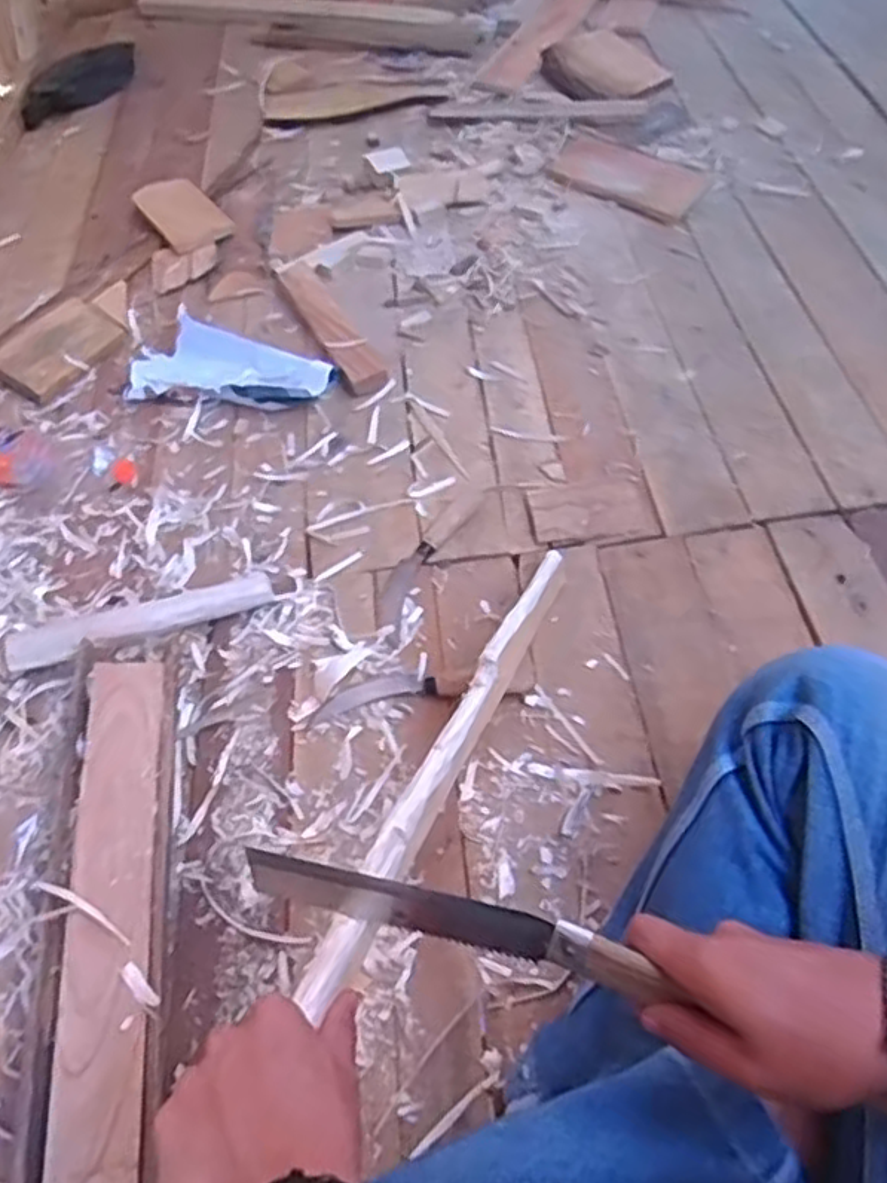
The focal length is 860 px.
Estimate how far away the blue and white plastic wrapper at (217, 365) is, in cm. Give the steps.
Opposite edges: (132, 360), (334, 370)
Real size ≈ 25.5 cm
Apparent size = √((334 - 132)² + (370 - 360)²) = 202 px
Distance = focal length × real size / apparent size = 860 × 25.5 / 202 = 108.6 cm
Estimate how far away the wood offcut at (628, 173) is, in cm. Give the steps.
Opposite edges: (557, 154), (696, 203)
Real size ≈ 23.3 cm
Apparent size = √((696 - 557)² + (203 - 154)²) = 147 px
Distance = focal length × real size / apparent size = 860 × 23.3 / 147 = 136.3 cm
